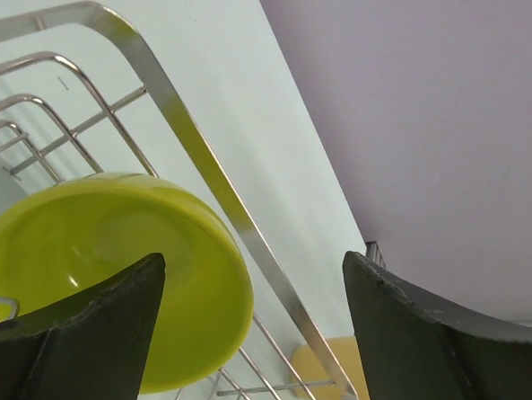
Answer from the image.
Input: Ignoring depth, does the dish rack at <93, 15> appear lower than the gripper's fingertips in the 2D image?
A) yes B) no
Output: B)
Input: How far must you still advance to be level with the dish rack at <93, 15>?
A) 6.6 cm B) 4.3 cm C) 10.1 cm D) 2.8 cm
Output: A)
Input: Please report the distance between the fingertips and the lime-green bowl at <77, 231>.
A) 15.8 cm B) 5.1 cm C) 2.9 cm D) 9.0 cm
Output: D)
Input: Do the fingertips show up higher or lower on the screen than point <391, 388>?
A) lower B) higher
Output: B)
